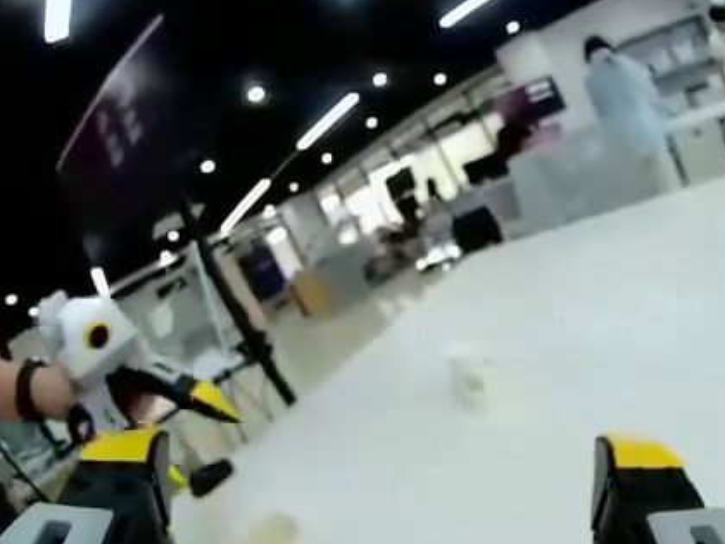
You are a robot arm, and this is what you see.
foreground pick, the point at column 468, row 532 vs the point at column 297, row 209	The point at column 468, row 532.
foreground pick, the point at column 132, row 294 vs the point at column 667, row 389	The point at column 667, row 389.
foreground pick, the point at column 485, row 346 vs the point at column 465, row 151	The point at column 485, row 346.
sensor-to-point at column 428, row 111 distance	17.3 feet.
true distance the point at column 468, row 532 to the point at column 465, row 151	18.5 feet.
